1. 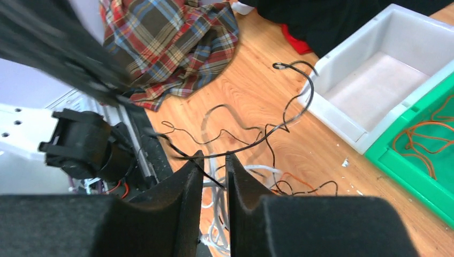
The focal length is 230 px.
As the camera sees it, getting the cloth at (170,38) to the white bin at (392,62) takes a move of 14 inches to the right, 2 inches down and 2 inches back.
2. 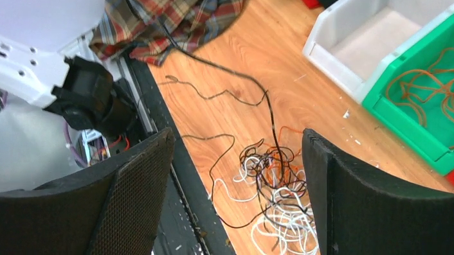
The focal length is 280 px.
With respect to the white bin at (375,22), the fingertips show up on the left side of the frame.
